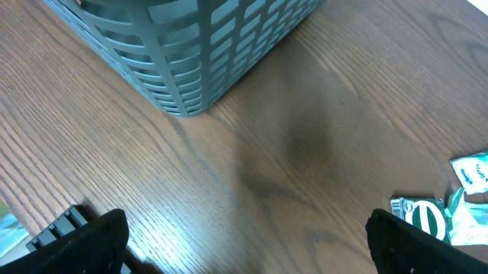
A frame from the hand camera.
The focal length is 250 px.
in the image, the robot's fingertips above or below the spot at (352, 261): Above
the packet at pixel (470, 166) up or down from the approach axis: Down
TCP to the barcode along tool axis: 19 centimeters
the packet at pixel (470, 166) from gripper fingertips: 42 centimeters
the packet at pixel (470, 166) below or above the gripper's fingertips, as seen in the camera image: Above
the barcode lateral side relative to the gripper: Right
